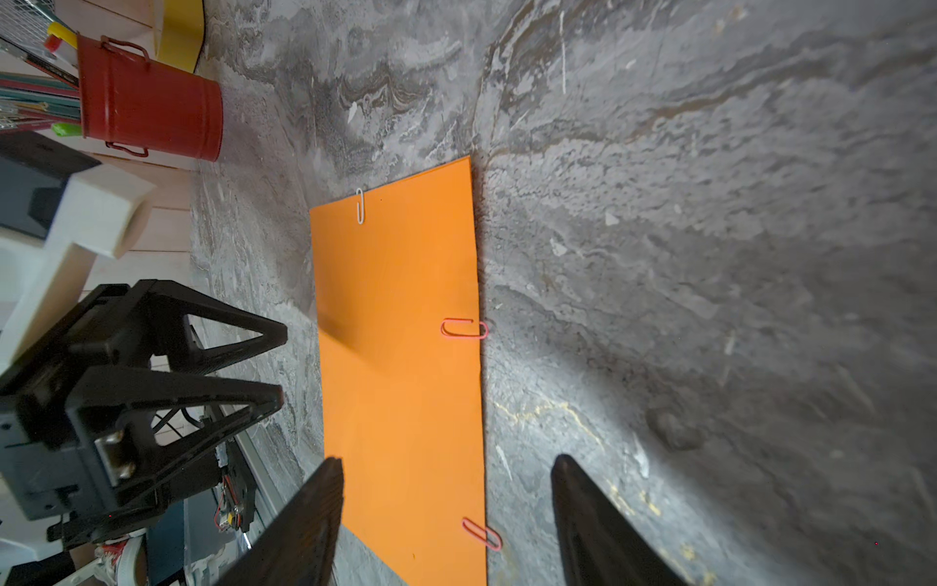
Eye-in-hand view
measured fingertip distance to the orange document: 11 cm
